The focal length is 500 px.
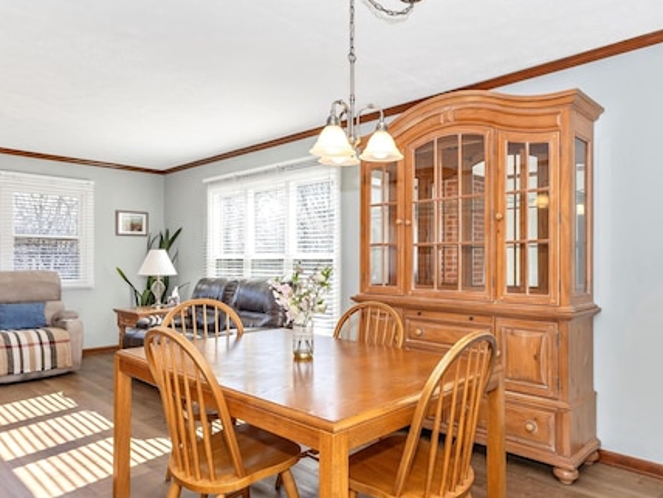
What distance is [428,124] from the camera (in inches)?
130

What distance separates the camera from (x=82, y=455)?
3.22m

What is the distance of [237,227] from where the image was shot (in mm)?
5982

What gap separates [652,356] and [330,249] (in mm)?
2829

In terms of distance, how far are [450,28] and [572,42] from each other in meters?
0.76

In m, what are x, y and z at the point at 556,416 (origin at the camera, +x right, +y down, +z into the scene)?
(1.24, 0.92, 2.66)

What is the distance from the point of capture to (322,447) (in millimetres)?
1476

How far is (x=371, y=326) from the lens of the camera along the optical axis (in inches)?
126

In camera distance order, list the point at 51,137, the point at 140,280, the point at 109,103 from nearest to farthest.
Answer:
1. the point at 109,103
2. the point at 51,137
3. the point at 140,280

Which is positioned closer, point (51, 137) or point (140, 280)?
point (51, 137)

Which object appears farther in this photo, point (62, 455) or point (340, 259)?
point (340, 259)

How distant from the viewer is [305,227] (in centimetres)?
506

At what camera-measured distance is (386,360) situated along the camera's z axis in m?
2.25

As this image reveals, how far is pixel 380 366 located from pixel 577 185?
1.64 meters

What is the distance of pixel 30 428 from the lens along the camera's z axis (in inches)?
147

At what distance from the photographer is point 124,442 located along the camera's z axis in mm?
2467

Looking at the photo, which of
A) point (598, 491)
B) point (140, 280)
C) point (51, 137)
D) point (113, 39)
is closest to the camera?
point (598, 491)

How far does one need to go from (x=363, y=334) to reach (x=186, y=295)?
403 centimetres

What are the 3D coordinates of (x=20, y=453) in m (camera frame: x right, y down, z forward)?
(-1.93, 1.28, 3.26)

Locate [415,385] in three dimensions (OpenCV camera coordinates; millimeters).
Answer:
(313, 501, 1814)

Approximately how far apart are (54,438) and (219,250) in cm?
305

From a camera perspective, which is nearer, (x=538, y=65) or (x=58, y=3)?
(x=58, y=3)

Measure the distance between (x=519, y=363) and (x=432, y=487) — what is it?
1.39 m
